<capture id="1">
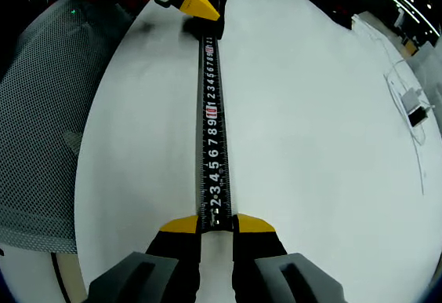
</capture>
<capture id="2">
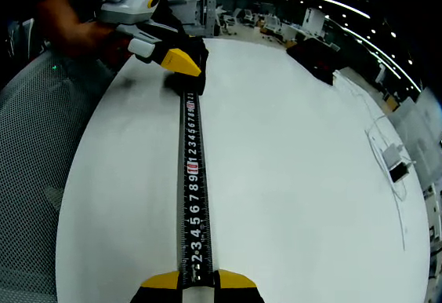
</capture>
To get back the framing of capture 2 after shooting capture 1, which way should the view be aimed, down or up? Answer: up
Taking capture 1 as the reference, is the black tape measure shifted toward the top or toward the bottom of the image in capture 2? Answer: toward the bottom
